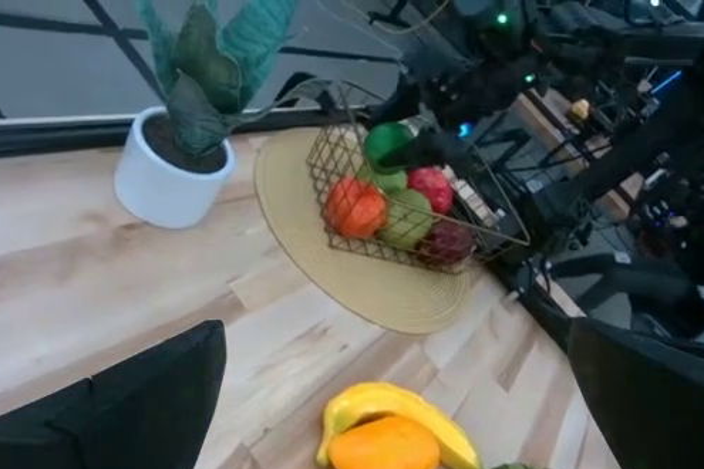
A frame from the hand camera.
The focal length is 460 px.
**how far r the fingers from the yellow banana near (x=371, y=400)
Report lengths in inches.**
13 inches

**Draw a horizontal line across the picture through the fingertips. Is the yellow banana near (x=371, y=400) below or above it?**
below

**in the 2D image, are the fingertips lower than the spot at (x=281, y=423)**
no

